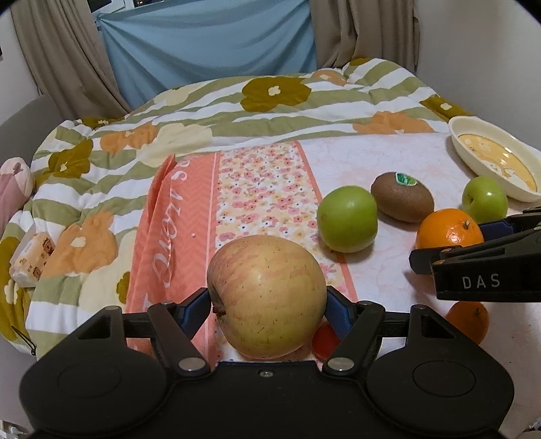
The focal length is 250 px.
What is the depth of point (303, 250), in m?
0.131
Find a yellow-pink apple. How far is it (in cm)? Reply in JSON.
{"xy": [267, 295], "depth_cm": 11.0}
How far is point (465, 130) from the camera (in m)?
0.297
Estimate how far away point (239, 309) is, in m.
0.111
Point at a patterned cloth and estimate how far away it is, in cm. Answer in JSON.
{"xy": [260, 189], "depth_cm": 27.1}
